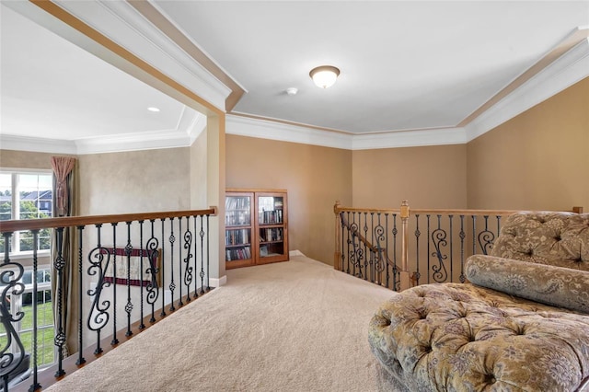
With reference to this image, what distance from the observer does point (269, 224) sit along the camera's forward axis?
406 centimetres

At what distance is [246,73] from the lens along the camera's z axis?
2.73 m

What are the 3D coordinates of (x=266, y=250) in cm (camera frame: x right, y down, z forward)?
(-44, 86, 409)

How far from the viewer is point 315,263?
4.06 meters

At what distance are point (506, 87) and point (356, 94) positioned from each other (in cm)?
176

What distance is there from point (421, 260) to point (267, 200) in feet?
10.1

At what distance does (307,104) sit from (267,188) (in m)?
1.53

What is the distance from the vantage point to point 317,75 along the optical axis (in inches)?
104

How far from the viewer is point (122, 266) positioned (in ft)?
16.2

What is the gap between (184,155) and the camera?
494 centimetres

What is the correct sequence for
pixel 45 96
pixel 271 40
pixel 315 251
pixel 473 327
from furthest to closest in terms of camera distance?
pixel 315 251, pixel 45 96, pixel 271 40, pixel 473 327

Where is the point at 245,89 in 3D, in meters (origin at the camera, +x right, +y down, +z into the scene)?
(-0.59, -1.28, 3.12)

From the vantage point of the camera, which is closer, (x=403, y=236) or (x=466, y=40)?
(x=466, y=40)

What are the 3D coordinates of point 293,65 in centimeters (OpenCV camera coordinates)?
(-1, -129, 258)

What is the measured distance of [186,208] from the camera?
15.9 ft

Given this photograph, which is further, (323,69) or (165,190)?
(165,190)

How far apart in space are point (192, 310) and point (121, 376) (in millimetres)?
900

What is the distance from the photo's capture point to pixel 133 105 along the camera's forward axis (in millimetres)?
3580

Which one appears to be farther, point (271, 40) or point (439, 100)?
point (439, 100)

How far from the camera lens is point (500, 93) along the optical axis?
3.26 metres

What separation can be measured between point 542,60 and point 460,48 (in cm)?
94

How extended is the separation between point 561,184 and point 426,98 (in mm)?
1716

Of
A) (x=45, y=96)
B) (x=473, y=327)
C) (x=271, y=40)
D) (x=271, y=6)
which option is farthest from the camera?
(x=45, y=96)
